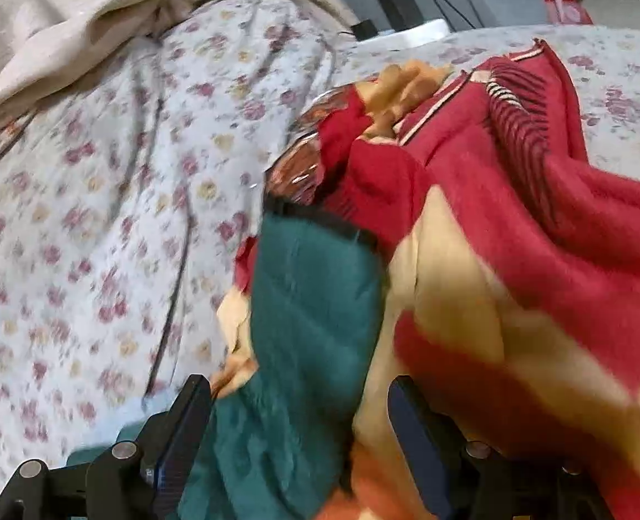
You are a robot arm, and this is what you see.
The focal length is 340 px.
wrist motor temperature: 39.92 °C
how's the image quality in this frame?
It's a bit soft and grainy, but the main shapes and colours are easy to make out.

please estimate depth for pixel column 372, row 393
Estimated at 159 millimetres.

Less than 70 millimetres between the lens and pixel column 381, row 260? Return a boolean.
False

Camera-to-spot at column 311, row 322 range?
It's about 194 millimetres away.

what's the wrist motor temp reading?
The wrist motor is reading 39.92 °C.

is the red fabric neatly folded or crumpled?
crumpled in a heap

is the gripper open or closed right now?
open, jaws apart

